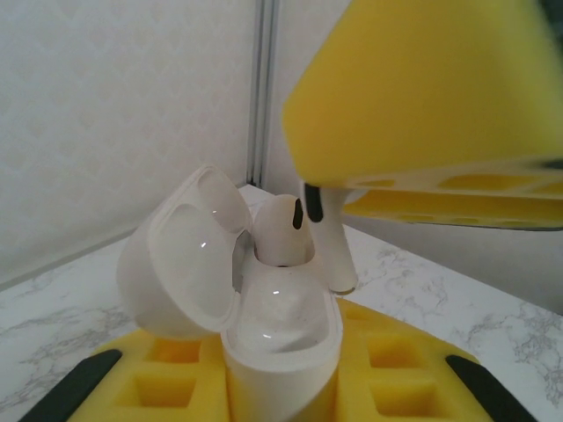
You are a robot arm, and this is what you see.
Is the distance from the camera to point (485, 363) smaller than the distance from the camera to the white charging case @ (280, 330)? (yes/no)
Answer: no
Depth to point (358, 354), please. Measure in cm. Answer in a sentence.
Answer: From where the picture was taken, point (358, 354) is about 6.7 cm away.
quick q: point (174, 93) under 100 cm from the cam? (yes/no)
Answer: yes
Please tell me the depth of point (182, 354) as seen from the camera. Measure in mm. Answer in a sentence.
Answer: Seen from the camera, point (182, 354) lies at a depth of 68 mm.
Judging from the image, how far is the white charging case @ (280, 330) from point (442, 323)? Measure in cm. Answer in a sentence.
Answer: The real-world distance between the white charging case @ (280, 330) and point (442, 323) is approximately 48.3 cm.
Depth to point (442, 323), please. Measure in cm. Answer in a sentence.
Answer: Relative to the camera, point (442, 323) sits at a depth of 47.2 cm.
